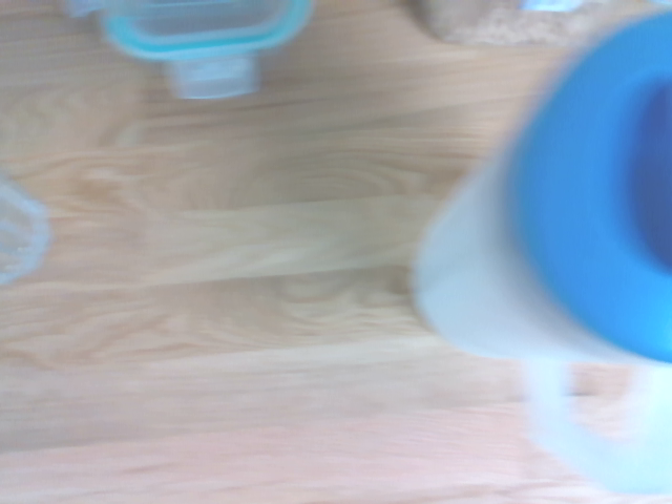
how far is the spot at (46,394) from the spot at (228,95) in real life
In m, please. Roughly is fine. 0.23m
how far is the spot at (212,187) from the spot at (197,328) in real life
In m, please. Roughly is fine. 0.10m
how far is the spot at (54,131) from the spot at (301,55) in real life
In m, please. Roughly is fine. 0.18m
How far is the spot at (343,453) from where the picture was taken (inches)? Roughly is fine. 17in
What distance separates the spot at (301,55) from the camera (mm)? 468mm
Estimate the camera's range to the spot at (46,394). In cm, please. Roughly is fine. 42cm
